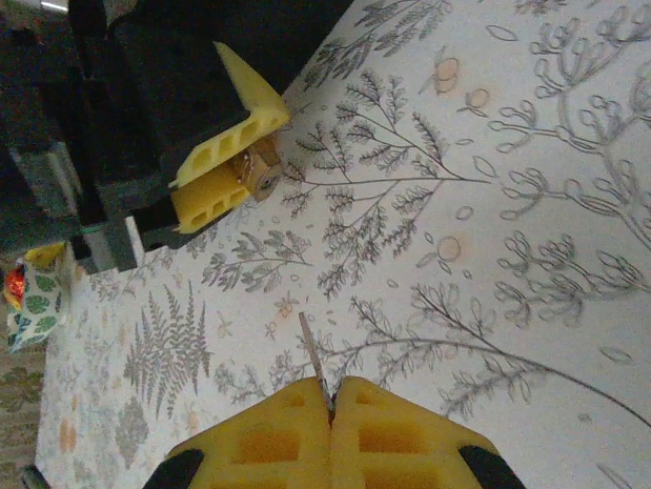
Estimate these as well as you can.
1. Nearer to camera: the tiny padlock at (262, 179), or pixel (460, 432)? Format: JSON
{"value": "pixel (460, 432)"}
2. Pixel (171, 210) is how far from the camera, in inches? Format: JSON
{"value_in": 6.9}
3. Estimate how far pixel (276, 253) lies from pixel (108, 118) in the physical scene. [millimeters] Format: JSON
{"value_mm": 107}
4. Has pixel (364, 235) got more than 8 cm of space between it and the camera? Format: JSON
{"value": true}
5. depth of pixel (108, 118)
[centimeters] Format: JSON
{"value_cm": 14.0}
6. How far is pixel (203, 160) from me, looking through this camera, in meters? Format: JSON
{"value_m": 0.153}
